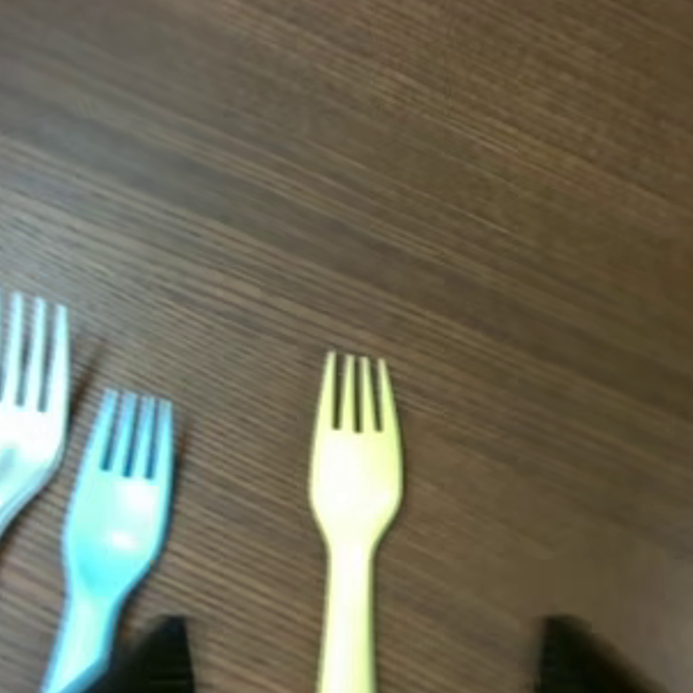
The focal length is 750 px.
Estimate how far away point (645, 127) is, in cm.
25.2
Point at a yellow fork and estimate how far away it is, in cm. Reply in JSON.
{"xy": [358, 438], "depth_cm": 22.1}
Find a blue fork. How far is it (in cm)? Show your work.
Location: (123, 486)
Edge pixels: (63, 549), (148, 570)
Size in the image = sqrt((148 - 63)^2 + (570 - 549)^2) = 88 px
Actual size: about 2.4 cm
Depth = focal length * actual size / size in the image = 750 * 2.4 / 88 = 20.5 cm
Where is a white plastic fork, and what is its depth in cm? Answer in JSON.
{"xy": [10, 445], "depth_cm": 20.8}
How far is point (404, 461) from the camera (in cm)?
22.6
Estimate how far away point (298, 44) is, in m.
0.24
